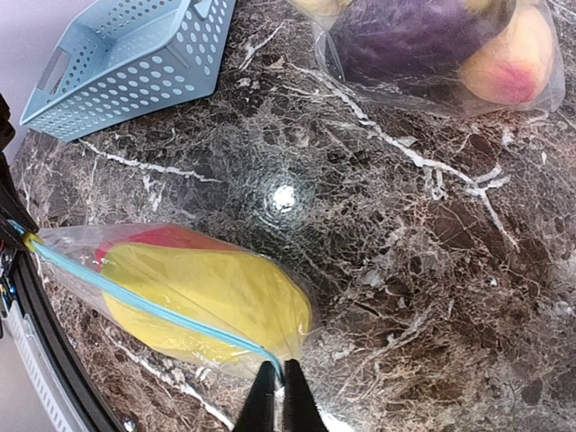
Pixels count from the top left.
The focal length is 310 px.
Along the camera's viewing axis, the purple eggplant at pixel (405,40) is 5 inches out.
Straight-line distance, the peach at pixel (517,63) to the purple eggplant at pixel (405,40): 3 inches.
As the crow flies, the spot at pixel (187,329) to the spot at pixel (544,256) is 8 inches.
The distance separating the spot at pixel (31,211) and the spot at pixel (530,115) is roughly 24 inches.
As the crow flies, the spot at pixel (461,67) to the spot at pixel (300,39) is 7 inches.
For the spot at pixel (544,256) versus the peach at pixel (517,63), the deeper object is the spot at pixel (544,256).
